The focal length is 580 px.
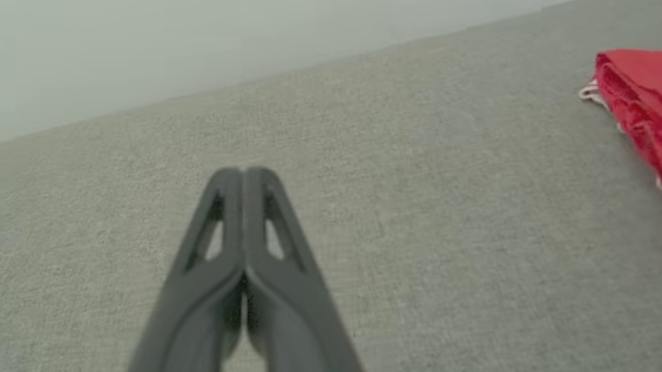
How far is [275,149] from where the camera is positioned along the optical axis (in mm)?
352

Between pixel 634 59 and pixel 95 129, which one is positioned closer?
pixel 634 59

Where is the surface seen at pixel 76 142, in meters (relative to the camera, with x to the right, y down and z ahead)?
(-0.202, -0.035, 0.432)

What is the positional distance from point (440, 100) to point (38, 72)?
1.682ft

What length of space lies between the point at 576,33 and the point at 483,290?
24.6 centimetres

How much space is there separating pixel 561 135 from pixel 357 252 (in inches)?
5.04

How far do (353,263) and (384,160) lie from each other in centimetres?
7.9

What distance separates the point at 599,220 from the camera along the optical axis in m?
0.263

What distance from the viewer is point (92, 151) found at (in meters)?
0.408

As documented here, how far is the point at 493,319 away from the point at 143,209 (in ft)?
0.651

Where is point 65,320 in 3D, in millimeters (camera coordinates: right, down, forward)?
(-128, 66, 265)

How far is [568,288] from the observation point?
0.783 feet

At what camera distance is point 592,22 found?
42.0 cm

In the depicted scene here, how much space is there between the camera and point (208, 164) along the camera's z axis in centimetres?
35.3

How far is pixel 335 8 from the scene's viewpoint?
0.630 meters

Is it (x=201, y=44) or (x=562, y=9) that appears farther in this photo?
(x=201, y=44)

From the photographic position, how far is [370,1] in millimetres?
629

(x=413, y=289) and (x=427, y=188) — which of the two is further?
(x=427, y=188)

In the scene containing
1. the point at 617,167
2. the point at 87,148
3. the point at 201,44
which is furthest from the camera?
the point at 201,44

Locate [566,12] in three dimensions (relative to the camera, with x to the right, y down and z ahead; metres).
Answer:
(0.175, -0.132, 0.455)

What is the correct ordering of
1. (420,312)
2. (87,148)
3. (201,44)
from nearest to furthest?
(420,312), (87,148), (201,44)

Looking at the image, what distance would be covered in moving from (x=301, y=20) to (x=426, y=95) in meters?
0.307

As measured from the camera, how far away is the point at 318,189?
311 mm
